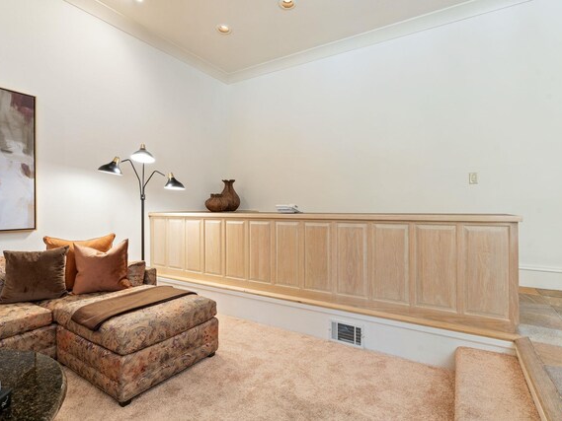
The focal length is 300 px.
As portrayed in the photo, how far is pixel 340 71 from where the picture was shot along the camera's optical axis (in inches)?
154

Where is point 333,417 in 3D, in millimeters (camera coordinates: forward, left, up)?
(1668, -290, -1141)

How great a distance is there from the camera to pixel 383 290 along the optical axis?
2.45 m

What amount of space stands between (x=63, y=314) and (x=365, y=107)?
11.8 feet

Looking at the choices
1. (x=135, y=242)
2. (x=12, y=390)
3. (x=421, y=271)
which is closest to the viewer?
(x=12, y=390)

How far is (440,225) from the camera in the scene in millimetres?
2233

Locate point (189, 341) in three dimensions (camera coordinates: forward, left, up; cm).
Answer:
(216, 64, -92)

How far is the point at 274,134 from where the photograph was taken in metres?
4.46

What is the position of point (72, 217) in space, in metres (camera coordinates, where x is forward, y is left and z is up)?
(3.12, 2.08, -0.07)

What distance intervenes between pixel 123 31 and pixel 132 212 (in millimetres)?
2078

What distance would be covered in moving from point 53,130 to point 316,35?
3048 millimetres

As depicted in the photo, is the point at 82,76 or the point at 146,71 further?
the point at 146,71

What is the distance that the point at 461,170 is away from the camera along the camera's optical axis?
3.18 metres

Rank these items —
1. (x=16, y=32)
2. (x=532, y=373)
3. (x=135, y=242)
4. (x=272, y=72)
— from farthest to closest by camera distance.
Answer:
(x=272, y=72), (x=135, y=242), (x=16, y=32), (x=532, y=373)

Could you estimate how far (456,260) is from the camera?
2167 millimetres

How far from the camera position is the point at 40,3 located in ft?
9.45

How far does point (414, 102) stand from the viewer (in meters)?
3.43

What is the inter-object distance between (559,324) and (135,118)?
4.44 m

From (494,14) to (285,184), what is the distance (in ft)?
9.74

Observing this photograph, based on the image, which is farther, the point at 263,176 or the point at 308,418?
the point at 263,176

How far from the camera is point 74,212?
313 centimetres

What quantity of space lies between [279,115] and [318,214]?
2.19m

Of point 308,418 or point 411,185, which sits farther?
point 411,185
